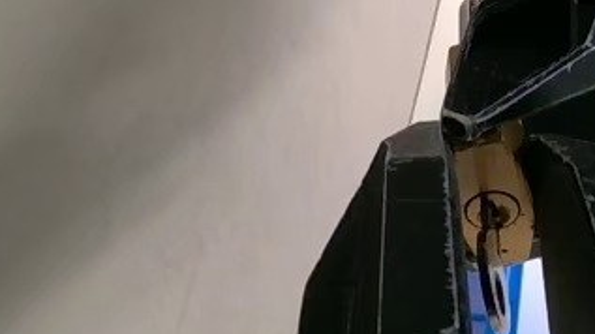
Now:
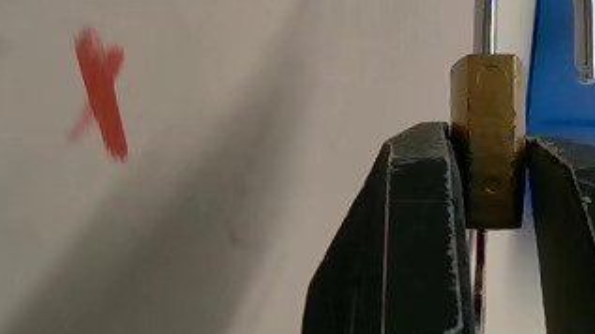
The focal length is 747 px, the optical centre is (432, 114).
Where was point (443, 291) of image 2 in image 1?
on the gripper
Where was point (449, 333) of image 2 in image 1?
on the gripper
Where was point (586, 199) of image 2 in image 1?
on the gripper
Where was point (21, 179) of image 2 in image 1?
out of view
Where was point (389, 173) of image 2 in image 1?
on the gripper
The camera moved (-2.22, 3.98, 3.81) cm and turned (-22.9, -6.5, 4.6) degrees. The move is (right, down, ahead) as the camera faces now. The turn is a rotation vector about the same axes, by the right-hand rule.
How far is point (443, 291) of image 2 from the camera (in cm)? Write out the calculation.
Same point in image 1: it moves with the camera, so can't triangulate
Depth by eye ~ 6.4 cm
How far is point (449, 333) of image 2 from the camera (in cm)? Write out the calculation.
Same point in image 1: it moves with the camera, so can't triangulate
Depth by eye ~ 6.2 cm
